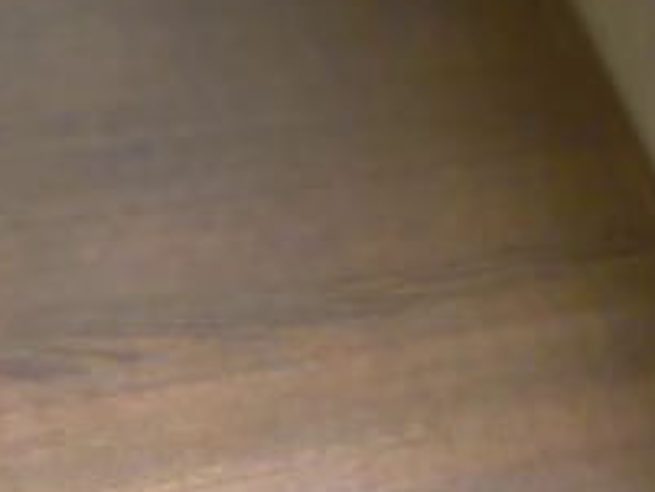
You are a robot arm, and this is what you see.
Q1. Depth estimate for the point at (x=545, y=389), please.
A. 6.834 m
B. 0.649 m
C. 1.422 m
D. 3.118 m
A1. B

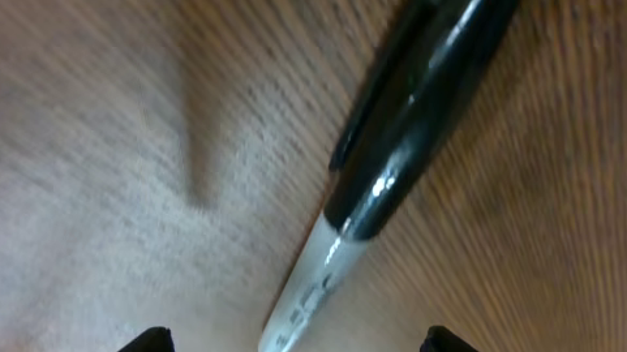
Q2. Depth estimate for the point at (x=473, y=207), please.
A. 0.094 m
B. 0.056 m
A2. A

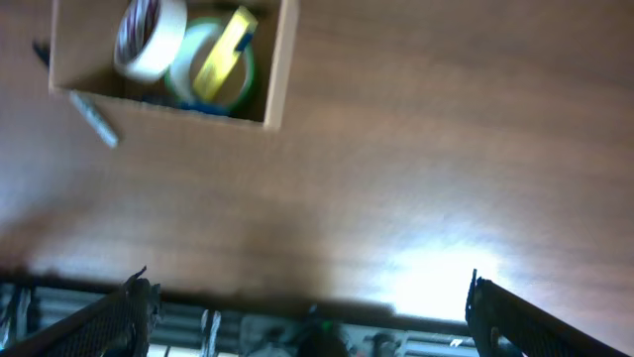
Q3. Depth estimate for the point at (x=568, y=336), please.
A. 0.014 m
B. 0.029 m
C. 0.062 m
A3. C

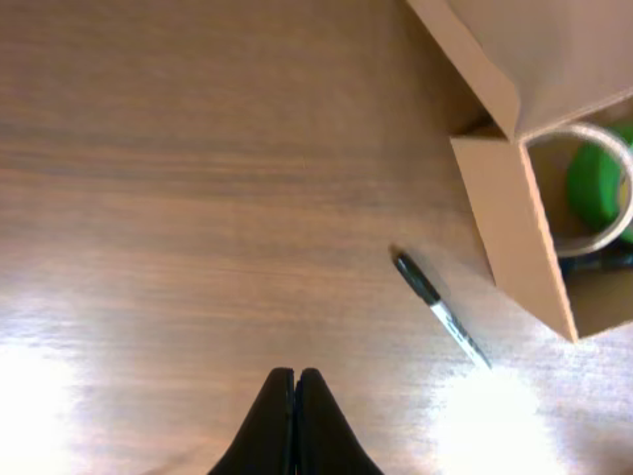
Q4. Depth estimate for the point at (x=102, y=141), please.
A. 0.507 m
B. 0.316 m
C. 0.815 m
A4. B

